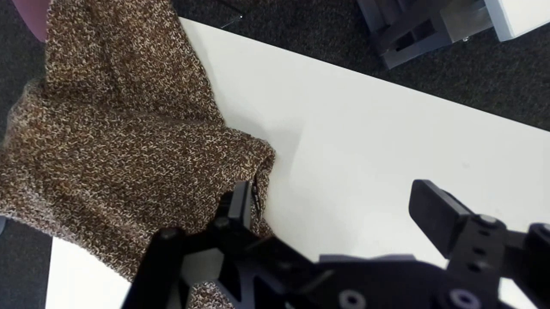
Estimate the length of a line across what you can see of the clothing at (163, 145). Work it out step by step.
Actual size ≈ 32.6 cm
Endpoints: (23, 92), (266, 185)
Size in the image = √((266 - 23)² + (185 - 92)²) = 260 px
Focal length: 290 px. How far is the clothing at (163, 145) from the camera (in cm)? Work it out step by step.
Distance from the camera = focal length · actual size / size in the image = 290 · 32.6 / 260 = 36.4 cm
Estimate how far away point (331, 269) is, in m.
0.082
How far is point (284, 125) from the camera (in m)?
0.381
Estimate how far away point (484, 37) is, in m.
0.971
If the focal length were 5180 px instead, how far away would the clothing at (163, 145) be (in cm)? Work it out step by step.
Distance from the camera = focal length · actual size / size in the image = 5180 · 32.6 / 260 = 649.5 cm
